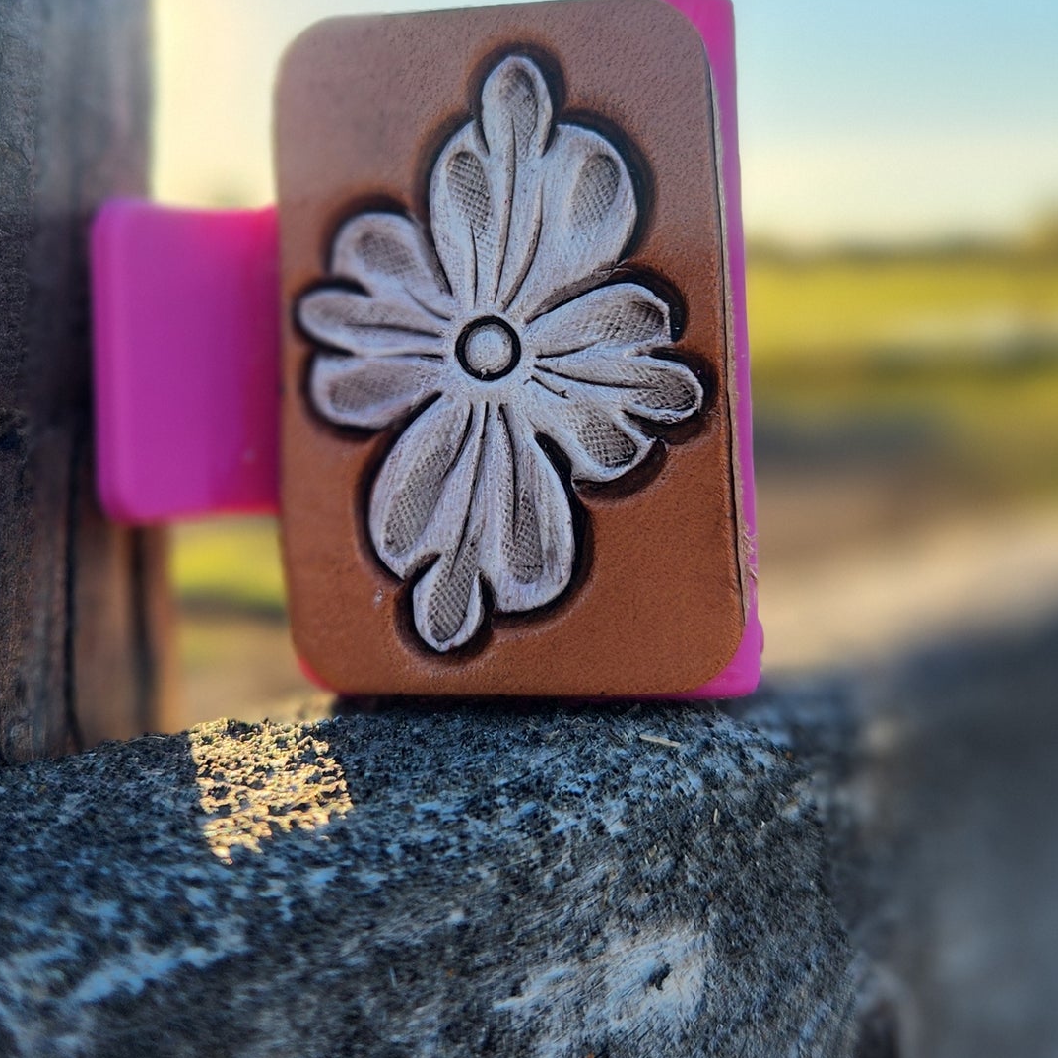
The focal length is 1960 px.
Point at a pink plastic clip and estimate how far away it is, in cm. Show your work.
Position in the image: (185, 360)
Opposite edges: (183, 208), (188, 513)
Apparent size = √((188 − 183)² + (513 − 208)²) = 305 px
Physical size ≈ 2.0 cm
Distance from the camera = focal length × physical size / apparent size = 1960 × 2.0 / 305 = 12.9 cm
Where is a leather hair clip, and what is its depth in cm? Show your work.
Position in the image: (469, 352)
Opposite edges: (443, 13), (494, 695)
Apparent size = √((494 − 443)² + (695 − 13)²) = 684 px
Physical size ≈ 4.3 cm
Distance from the camera = focal length × physical size / apparent size = 1960 × 4.3 / 684 = 12.3 cm
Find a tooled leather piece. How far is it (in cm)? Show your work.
Position in the image: (630, 524)
Opposite edges: (479, 8), (545, 691)
Apparent size = √((545 − 479)² + (691 − 8)²) = 686 px
Physical size ≈ 4.3 cm
Distance from the camera = focal length × physical size / apparent size = 1960 × 4.3 / 686 = 12.3 cm
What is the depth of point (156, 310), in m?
0.129
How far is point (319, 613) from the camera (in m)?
0.125
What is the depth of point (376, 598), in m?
0.124
